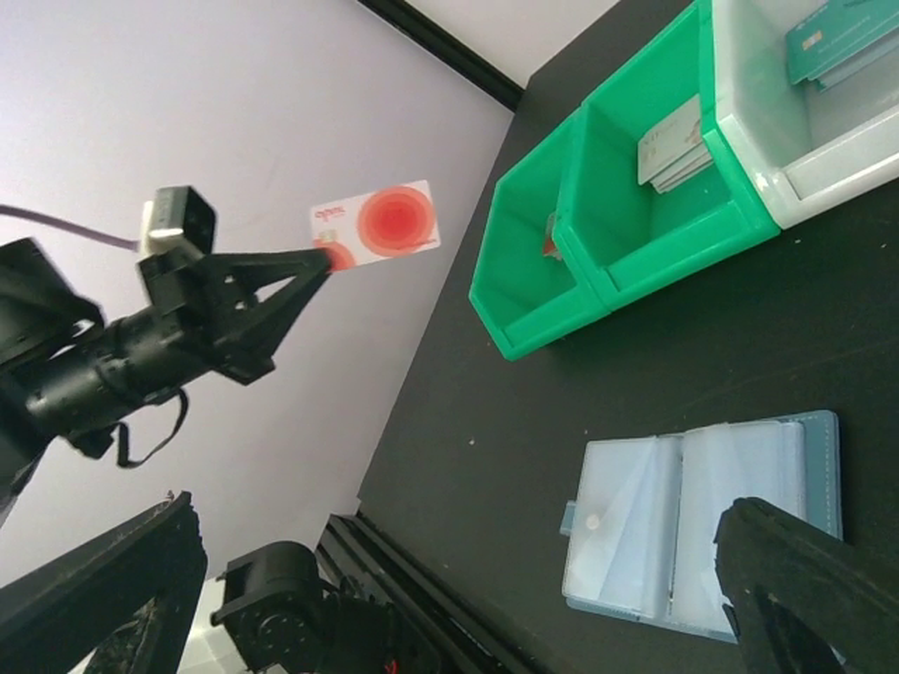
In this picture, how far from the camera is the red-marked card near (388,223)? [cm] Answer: 37.0 centimetres
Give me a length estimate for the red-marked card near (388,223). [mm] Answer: 84 millimetres
